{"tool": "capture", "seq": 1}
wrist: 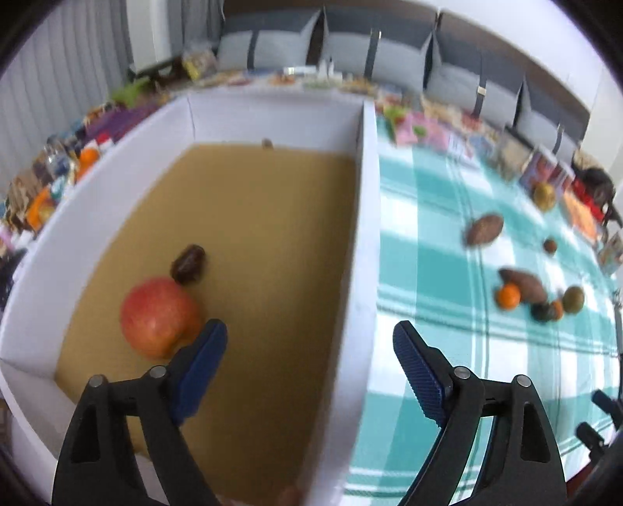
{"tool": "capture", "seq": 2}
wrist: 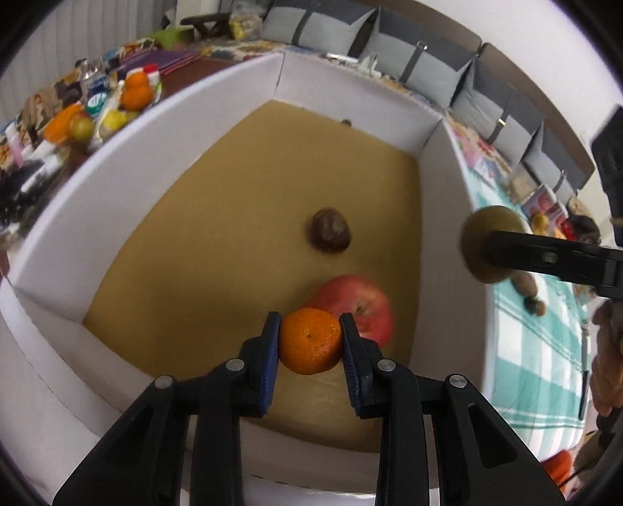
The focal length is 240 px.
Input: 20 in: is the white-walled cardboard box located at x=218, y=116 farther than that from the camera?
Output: no
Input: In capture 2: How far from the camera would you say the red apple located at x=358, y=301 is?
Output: Relative to the camera, the red apple located at x=358, y=301 sits at a depth of 6.2 in.
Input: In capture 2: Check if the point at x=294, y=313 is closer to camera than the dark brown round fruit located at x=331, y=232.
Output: yes
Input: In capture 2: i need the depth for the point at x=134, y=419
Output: The scene depth at the point at x=134, y=419 is 1.7 in.
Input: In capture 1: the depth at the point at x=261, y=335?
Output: In camera coordinates, the point at x=261, y=335 has a depth of 7.7 in.
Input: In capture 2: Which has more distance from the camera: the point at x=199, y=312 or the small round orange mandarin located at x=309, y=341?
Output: Between the small round orange mandarin located at x=309, y=341 and the point at x=199, y=312, the more distant from the lens is the point at x=199, y=312.
